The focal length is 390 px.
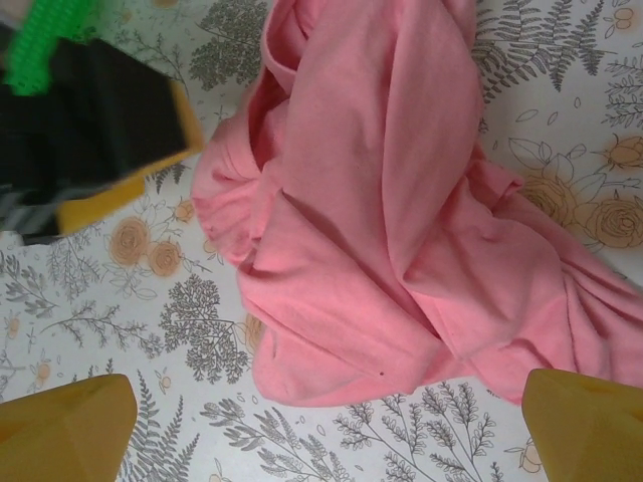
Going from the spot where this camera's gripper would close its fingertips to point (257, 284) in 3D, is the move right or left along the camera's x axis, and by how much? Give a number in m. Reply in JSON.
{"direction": "left", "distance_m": 0.033}

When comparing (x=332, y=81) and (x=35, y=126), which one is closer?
(x=35, y=126)

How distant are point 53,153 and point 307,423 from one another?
193 mm

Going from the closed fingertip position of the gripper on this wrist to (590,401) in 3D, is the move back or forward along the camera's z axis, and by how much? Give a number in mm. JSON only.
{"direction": "back", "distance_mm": 20}

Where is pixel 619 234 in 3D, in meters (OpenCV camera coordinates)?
(0.153, -0.003, 0.201)

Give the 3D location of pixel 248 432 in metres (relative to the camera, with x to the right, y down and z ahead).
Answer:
(-0.048, 0.122, 0.249)

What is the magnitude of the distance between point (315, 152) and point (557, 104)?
0.481 feet

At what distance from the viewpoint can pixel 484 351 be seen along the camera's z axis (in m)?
0.193

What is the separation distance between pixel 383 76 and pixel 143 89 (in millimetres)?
111

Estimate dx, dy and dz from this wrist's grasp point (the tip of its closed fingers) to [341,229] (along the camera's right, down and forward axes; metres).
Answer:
(0.007, -0.041, 0.092)

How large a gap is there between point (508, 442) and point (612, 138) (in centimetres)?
17.2

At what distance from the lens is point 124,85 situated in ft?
0.529

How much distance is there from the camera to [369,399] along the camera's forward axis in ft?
0.708

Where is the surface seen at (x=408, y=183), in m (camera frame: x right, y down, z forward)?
(0.040, -0.027, 0.186)

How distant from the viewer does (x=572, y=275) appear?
7.77 inches

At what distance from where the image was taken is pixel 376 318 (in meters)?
0.182

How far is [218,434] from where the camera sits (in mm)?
255

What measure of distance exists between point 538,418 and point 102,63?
0.623 feet

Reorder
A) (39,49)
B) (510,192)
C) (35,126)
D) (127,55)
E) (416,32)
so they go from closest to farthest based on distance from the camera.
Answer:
(35,126) < (127,55) < (416,32) < (510,192) < (39,49)

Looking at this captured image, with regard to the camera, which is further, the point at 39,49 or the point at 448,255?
the point at 39,49

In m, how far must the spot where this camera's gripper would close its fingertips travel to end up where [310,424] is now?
0.162

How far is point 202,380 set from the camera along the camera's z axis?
0.267 m

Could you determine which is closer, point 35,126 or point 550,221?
point 35,126

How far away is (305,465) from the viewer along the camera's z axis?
232 mm

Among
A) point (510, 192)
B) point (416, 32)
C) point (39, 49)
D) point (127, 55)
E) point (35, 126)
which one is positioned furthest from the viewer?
point (39, 49)

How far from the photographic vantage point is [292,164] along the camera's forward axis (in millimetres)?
193

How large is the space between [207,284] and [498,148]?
212 millimetres
